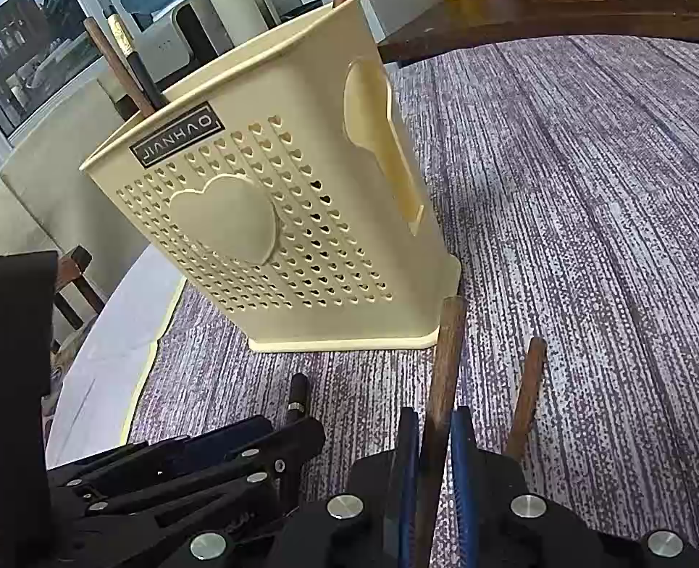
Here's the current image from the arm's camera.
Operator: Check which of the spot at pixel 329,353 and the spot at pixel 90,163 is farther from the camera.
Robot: the spot at pixel 329,353
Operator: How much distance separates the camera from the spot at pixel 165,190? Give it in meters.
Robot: 0.182 metres
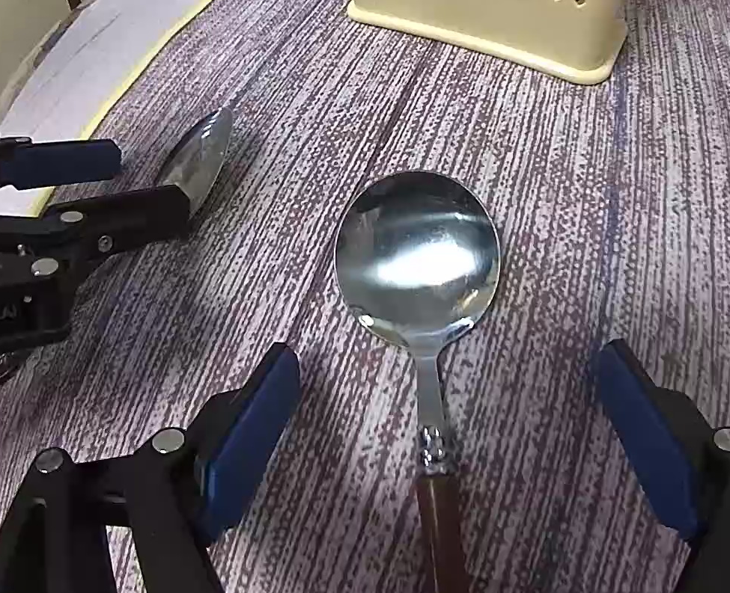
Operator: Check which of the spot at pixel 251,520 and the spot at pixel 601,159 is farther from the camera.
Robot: the spot at pixel 601,159
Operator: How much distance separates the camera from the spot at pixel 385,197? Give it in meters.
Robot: 0.121 metres
